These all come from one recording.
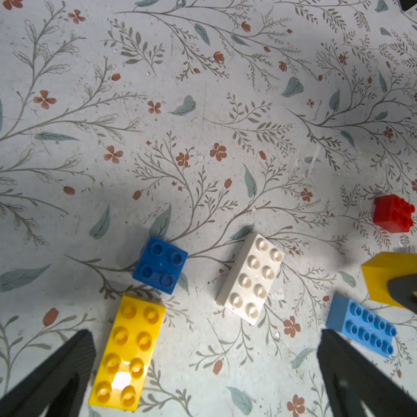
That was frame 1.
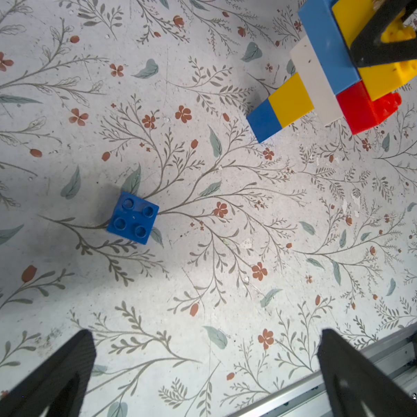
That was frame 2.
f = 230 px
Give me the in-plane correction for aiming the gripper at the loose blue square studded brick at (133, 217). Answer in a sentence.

You point straight at the loose blue square studded brick at (133, 217) after moving 55 mm left and 0 mm up.

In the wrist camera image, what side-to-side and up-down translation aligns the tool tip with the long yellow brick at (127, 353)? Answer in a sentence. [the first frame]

Aligning the claw with the long yellow brick at (127, 353) in the tool frame takes 52 mm left and 67 mm down.

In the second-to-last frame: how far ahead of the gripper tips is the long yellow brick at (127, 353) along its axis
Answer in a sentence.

The forward offset of the long yellow brick at (127, 353) from the gripper's fingertips along the gripper's pointing direction is 38 mm.

